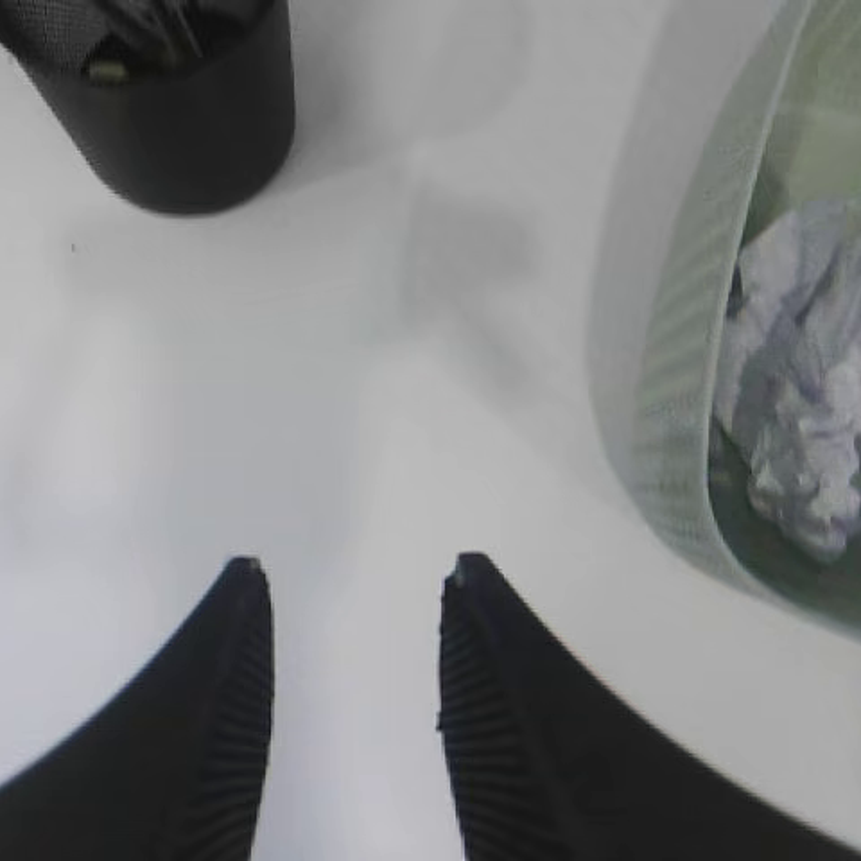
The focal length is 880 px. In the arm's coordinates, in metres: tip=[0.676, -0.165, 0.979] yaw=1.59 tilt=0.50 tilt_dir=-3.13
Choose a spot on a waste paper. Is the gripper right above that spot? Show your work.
Waste paper: pixel (815, 397)
Spot straight below the gripper: (340, 509)
Error right in the picture: about 0.143 m
Error up in the picture: about 0.035 m
Picture right, in the arm's axes = (cos(yaw), sin(yaw)) = (cos(1.59), sin(1.59)) = (-0.019, 1.000)
Picture up, in the arm's axes = (-sin(yaw), cos(yaw)) = (-1.000, -0.019)
Move = error right * picture right + error up * picture up = 0.143 * (-0.019, 1.000) + 0.035 * (-1.000, -0.019) = (-0.038, 0.142) m
Goal = tip + move = (0.676, -0.165) + (-0.038, 0.142) = (0.638, -0.023) m
Length of the move = sqrt((-0.038)^2 + 0.142^2) = 0.147 m
Lined up (within 0.02 m)? 0.147 >= 0.02, so no
